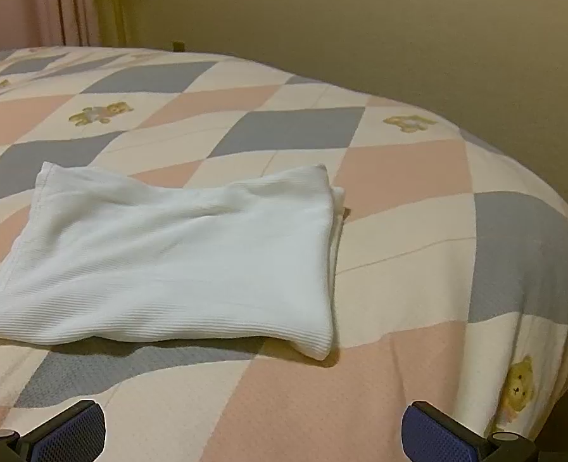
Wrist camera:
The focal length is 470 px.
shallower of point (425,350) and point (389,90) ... point (425,350)
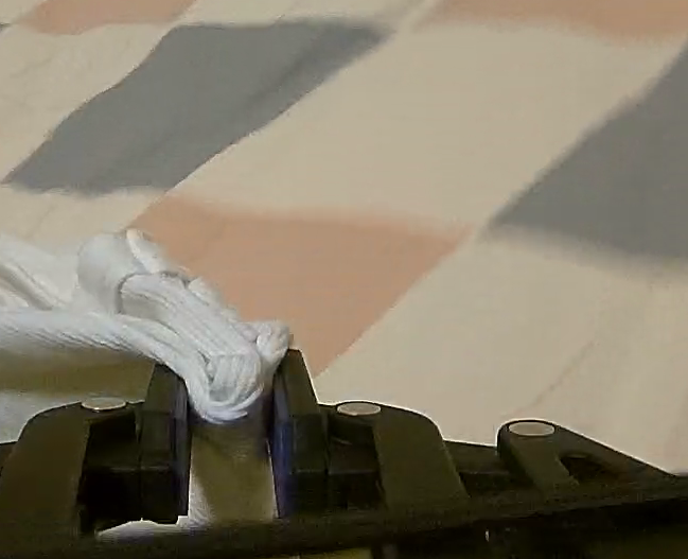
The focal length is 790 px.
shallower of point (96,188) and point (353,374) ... point (353,374)
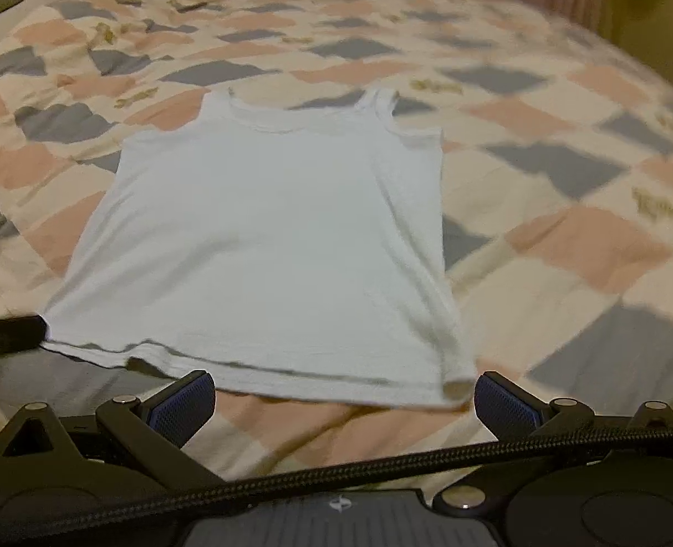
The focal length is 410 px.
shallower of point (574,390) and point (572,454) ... point (572,454)
